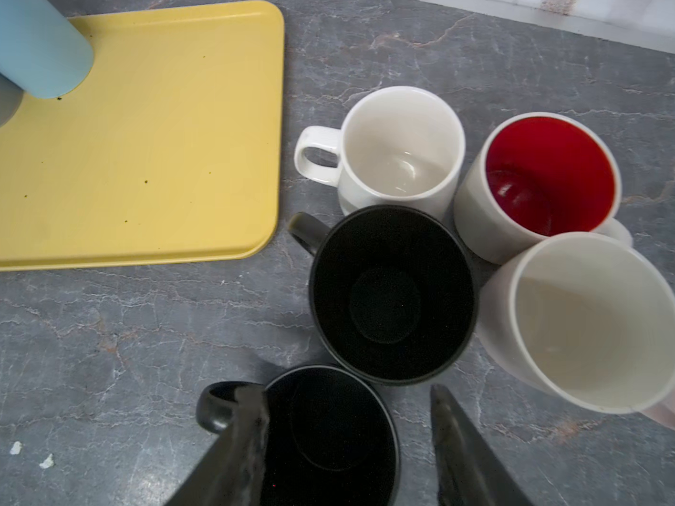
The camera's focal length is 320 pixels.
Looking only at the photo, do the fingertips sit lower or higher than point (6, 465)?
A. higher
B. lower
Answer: A. higher
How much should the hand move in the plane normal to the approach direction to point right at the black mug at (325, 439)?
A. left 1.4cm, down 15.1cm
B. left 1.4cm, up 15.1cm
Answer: A. left 1.4cm, down 15.1cm
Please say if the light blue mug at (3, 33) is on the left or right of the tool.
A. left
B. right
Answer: A. left
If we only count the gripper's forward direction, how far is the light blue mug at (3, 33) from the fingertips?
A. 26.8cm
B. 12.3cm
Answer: A. 26.8cm
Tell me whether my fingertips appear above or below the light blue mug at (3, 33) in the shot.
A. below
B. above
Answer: A. below
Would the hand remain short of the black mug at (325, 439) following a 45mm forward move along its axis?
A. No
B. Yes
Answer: B. Yes
